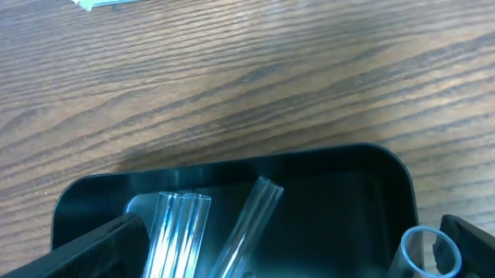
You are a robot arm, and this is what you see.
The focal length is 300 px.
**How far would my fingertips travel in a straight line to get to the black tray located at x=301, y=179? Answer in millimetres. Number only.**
83

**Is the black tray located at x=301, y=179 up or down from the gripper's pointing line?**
down

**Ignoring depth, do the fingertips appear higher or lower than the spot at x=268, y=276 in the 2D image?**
higher

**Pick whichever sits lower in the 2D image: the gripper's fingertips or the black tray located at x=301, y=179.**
the gripper's fingertips

